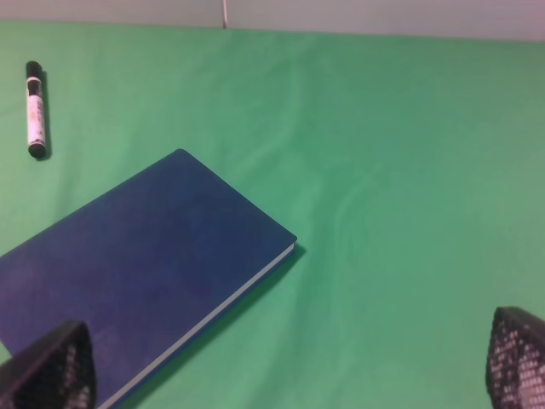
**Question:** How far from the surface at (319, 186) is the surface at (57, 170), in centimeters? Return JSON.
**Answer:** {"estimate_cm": 24.6}

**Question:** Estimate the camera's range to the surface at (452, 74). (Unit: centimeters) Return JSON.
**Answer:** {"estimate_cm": 60.5}

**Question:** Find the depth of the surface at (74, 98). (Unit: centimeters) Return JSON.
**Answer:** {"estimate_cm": 55.9}

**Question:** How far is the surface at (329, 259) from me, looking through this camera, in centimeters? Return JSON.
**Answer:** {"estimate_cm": 43.2}

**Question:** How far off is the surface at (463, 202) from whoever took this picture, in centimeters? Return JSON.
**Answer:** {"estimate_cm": 47.7}

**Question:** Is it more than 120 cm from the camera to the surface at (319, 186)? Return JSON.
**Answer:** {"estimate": false}

